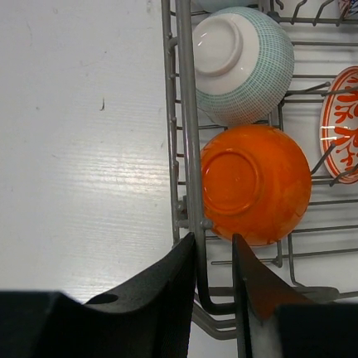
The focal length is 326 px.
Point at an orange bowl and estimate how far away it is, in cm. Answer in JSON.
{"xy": [254, 183], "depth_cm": 25.5}
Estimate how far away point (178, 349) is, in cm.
11.7
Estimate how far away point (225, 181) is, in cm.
26.3
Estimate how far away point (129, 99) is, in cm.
36.7
